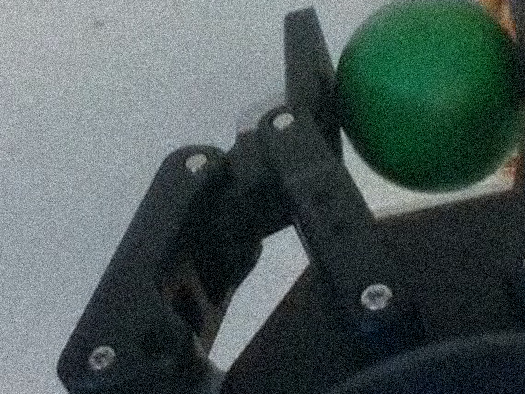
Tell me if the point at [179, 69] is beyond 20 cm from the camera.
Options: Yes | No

Yes

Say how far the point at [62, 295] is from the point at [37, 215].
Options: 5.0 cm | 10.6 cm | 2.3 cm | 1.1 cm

5.0 cm

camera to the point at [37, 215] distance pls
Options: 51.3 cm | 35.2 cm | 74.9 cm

51.3 cm

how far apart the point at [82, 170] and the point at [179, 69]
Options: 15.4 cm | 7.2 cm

7.2 cm

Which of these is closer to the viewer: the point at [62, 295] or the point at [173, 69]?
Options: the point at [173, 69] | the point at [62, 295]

the point at [173, 69]

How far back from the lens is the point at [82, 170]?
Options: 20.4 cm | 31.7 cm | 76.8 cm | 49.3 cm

49.3 cm

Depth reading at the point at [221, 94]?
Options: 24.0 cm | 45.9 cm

45.9 cm

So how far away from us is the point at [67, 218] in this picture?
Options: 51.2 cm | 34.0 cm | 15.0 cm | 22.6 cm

51.2 cm

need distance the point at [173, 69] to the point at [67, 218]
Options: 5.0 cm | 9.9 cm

9.9 cm

